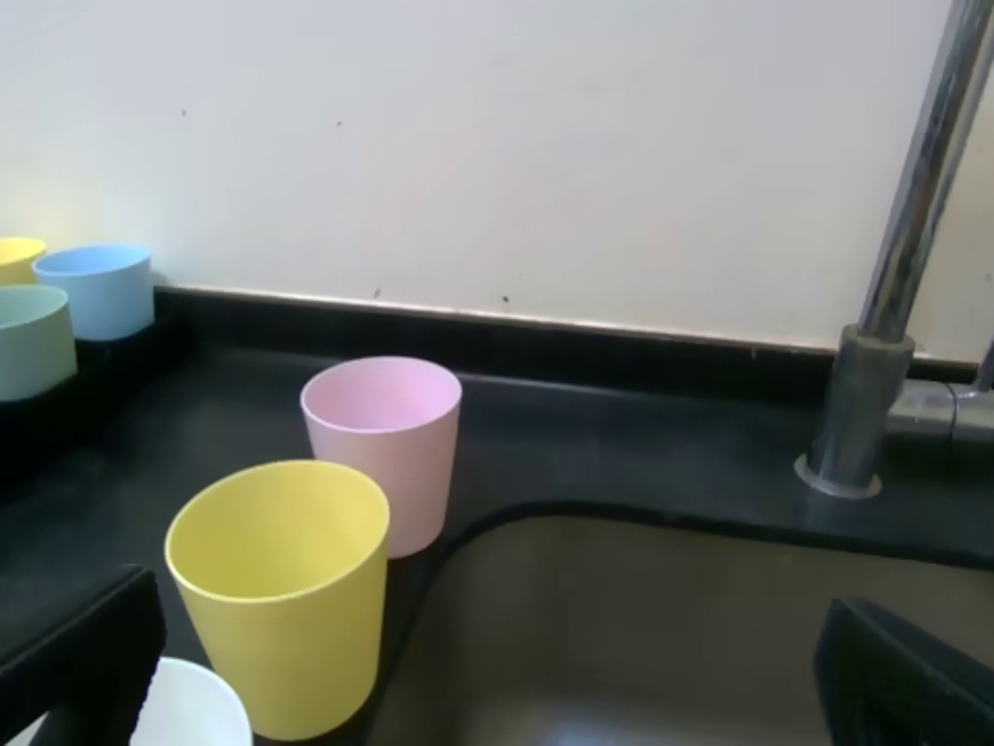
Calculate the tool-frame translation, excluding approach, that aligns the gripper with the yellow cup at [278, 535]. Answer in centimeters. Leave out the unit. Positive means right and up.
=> -8.9, -11.3
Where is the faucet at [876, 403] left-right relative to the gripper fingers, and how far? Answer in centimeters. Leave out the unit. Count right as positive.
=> 21.1
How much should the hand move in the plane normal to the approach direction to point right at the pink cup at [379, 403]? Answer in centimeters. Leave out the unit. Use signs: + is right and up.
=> -6.3, -10.8
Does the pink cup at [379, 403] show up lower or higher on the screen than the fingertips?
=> higher
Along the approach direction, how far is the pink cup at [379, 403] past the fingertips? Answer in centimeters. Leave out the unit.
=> 23.6
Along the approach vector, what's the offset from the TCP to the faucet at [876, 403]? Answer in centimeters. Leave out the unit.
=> 25.6
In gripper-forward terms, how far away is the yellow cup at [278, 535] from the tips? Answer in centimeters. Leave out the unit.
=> 13.8
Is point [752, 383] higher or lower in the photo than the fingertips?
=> higher
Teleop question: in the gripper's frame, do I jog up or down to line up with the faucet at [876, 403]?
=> down
